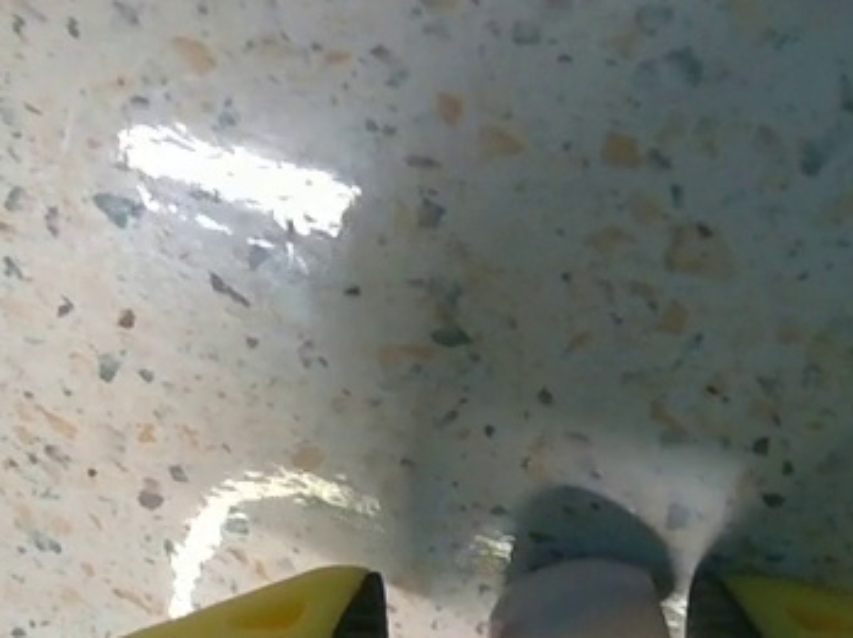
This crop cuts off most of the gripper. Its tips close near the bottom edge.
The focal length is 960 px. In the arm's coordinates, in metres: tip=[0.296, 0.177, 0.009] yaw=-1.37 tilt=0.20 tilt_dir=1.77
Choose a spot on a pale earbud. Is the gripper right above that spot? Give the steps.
Pale earbud: at (578, 627)
Spot straight below the gripper: (545, 612)
Error right in the picture: about 0.004 m
Error up in the picture: about 0.002 m
Picture right, in the arm's axes = (cos(yaw), sin(yaw)) = (cos(-1.37), sin(-1.37)) = (0.199, -0.980)
Picture up, in the arm's axes = (-sin(yaw), cos(yaw)) = (0.980, 0.199)
Move = error right * picture right + error up * picture up = 0.004 * (0.199, -0.980) + 0.002 * (0.980, 0.199) = (0.003, -0.004) m
New position = tip + move = (0.296, 0.177) + (0.003, -0.004) = (0.299, 0.173) m
Distance to move = sqrt(0.003^2 + (-0.004)^2) = 0.005 m
Lined up (within 0.02 m)? 0.005 < 0.02, so yes
